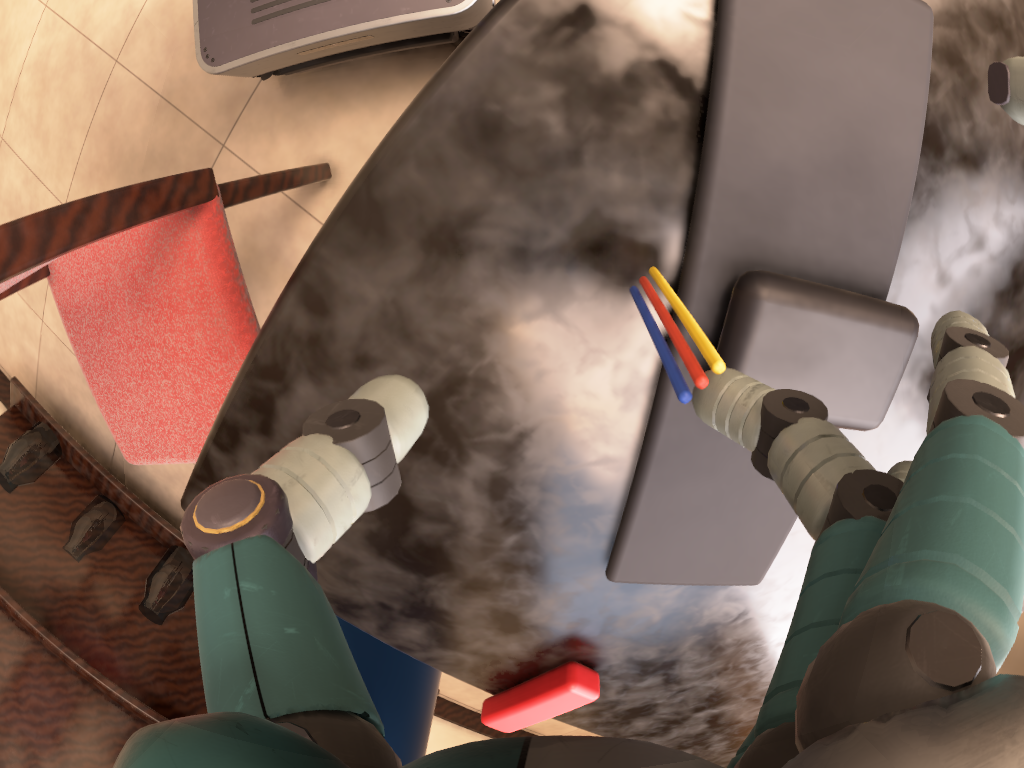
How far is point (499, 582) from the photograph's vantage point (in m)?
0.424

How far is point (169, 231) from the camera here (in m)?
0.584

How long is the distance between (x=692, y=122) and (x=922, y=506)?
24.7 centimetres

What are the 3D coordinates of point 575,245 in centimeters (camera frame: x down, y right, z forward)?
(-8.1, 3.7, 28.2)

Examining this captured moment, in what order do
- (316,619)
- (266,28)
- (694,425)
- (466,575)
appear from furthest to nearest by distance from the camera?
(266,28) → (466,575) → (694,425) → (316,619)

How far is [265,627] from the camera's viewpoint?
0.288 ft

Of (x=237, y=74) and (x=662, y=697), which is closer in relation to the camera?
(x=662, y=697)

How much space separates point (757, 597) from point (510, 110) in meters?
0.467

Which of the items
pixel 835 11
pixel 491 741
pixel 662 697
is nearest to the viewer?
pixel 491 741

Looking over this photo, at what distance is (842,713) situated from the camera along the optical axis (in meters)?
0.041

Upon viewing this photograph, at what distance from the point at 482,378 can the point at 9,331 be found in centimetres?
224.9

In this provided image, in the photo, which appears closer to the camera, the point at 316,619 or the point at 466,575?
the point at 316,619

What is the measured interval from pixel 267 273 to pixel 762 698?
1326 mm

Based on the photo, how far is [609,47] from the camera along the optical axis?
8.90 inches

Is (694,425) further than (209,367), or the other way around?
(209,367)

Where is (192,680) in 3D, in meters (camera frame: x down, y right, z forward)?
(0.962, -1.036, 1.180)

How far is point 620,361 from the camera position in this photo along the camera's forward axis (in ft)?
1.032

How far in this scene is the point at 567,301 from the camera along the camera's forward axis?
299mm

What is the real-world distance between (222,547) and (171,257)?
69.4 cm

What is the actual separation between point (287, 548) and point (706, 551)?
0.337m

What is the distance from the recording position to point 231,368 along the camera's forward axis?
0.683 meters

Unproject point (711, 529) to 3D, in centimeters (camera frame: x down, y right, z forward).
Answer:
(11.3, 15.5, 35.4)

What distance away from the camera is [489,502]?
1.242 ft
